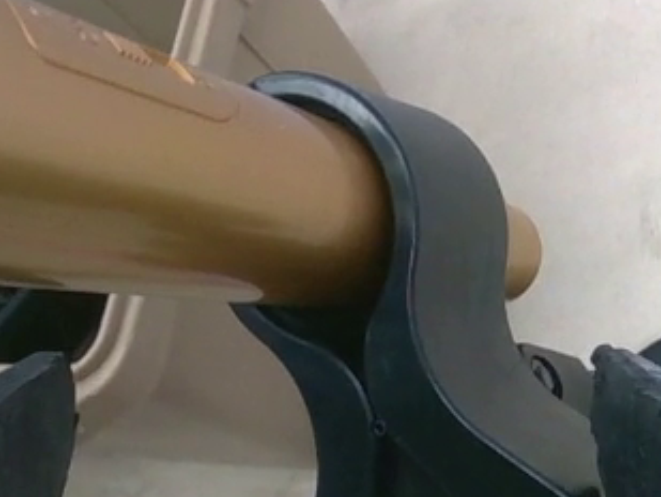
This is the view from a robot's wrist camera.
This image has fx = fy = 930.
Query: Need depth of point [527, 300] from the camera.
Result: 414mm
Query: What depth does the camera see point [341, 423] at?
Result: 158mm
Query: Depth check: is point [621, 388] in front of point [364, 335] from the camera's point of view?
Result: Yes
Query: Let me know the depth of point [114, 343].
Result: 282mm
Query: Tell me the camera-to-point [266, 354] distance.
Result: 367mm
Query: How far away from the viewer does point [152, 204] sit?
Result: 119mm
